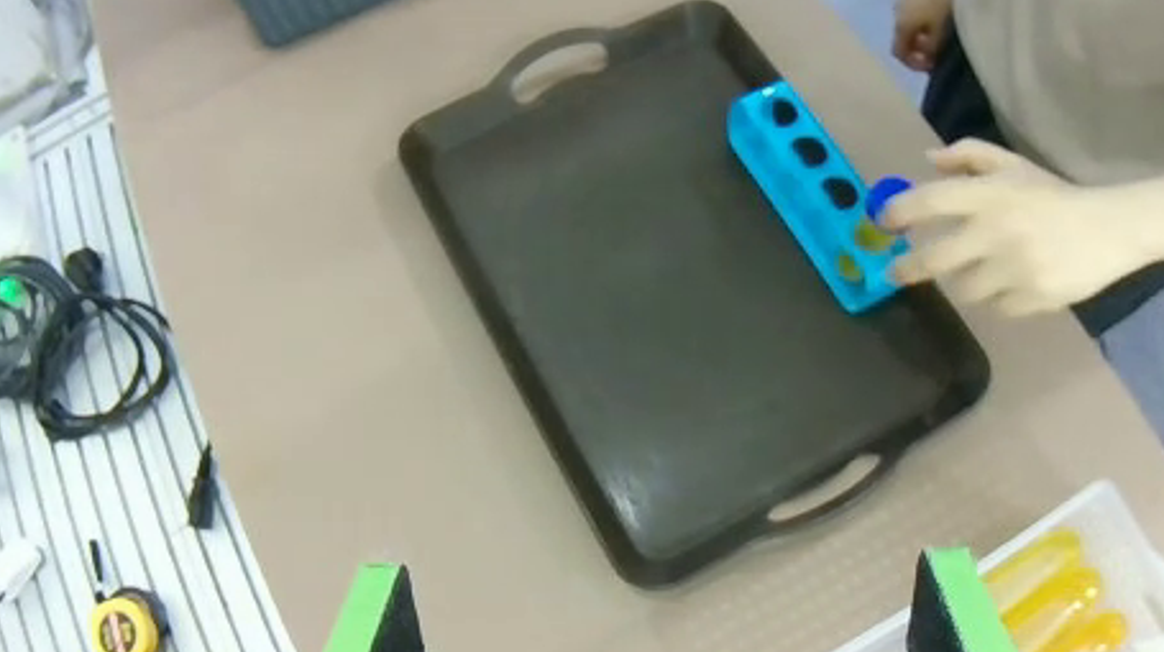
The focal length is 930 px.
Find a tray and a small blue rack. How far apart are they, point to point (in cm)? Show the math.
Tray: pixel (715, 410), depth: about 61.8 cm
Small blue rack: pixel (784, 144), depth: about 63.3 cm
Gap across the image: about 18.9 cm
Depth gap = 63.3 - 61.8 = 1.5 cm
Straight-line distance = sqrt(gap across the image^2 + depth gap^2) = sqrt(18.9^2 + 1.5^2) = 19.0 cm
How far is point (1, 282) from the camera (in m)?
0.768
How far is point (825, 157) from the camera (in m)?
0.634
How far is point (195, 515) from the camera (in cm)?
70.9
